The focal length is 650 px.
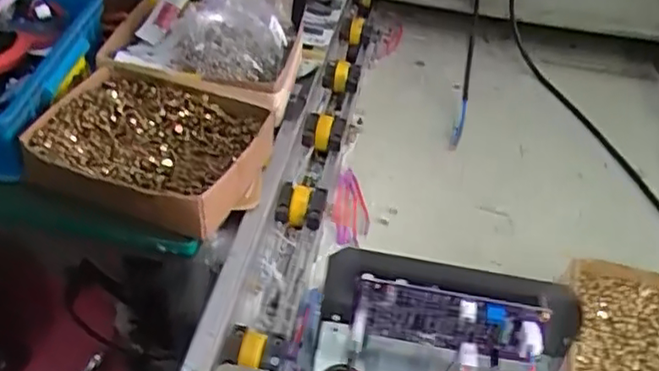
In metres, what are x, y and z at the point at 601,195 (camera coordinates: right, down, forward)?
(0.433, 0.016, 1.035)

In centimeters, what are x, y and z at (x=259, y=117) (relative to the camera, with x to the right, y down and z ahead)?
(-7.8, -7.6, 73.0)

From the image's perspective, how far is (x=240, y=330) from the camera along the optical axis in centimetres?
60.2

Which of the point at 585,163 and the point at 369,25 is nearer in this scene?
the point at 585,163

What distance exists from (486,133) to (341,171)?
507mm

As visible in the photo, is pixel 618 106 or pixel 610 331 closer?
pixel 610 331

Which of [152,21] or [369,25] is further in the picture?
[369,25]

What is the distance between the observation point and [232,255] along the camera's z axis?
0.640m

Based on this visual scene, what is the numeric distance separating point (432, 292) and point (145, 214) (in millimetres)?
349

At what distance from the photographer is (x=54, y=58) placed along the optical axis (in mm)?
770

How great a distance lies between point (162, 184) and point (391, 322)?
0.340 meters

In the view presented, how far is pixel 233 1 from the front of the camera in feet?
2.830

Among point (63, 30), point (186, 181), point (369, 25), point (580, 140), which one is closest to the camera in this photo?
point (186, 181)

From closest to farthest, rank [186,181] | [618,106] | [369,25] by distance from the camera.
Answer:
[186,181] → [618,106] → [369,25]

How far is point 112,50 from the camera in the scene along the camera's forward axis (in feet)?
2.740

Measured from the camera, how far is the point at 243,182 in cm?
71.4

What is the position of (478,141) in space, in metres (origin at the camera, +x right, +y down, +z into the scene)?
(0.301, -0.088, 1.315)

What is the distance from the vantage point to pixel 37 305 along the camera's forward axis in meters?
1.028

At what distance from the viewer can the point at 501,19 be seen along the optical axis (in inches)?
48.73

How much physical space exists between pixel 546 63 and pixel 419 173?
443mm

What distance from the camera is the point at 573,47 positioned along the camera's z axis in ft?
3.737

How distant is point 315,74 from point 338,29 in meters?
0.226

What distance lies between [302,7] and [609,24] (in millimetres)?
527
